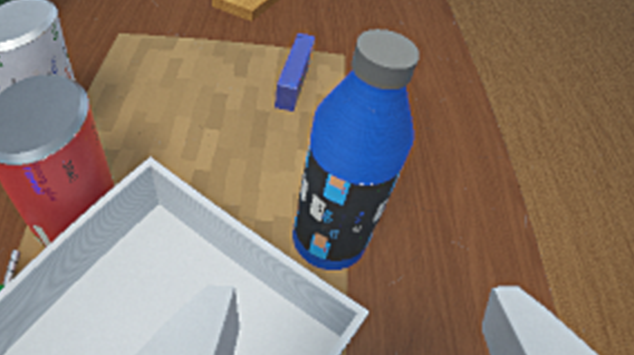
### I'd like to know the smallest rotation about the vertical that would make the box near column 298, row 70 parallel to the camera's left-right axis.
79 degrees

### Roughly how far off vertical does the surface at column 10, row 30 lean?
89 degrees

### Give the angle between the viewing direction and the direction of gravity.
38 degrees

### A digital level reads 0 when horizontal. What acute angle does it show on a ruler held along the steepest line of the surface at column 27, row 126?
0 degrees

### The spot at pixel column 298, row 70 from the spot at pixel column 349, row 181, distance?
7.7 in

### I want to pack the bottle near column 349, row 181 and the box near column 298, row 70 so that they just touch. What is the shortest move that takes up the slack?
4.0 in

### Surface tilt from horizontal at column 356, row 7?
0 degrees

